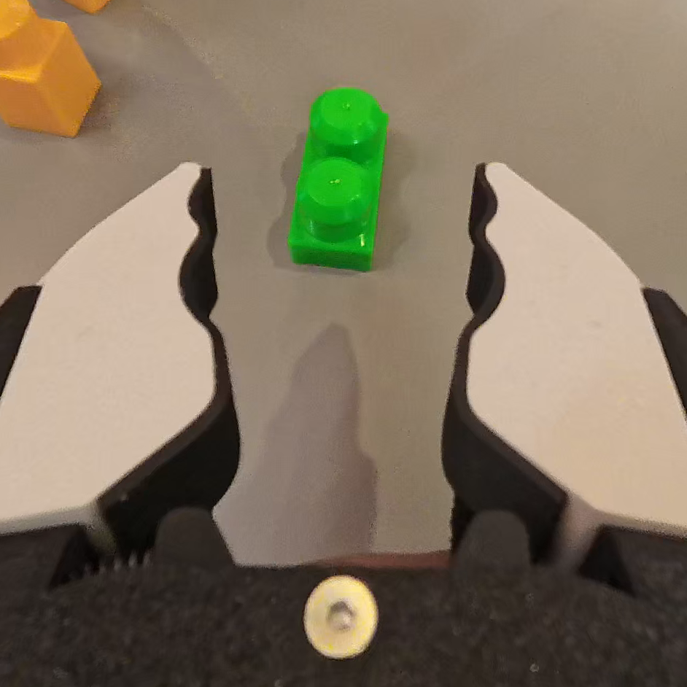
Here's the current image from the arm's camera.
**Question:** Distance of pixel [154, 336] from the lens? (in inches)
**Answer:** Estimated at 3.3 inches.

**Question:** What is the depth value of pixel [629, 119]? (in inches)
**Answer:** I'd say 9.6 inches.

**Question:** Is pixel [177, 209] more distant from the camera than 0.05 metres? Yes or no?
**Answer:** yes

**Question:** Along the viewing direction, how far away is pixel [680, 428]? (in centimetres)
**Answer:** I'd estimate 7.3 centimetres.

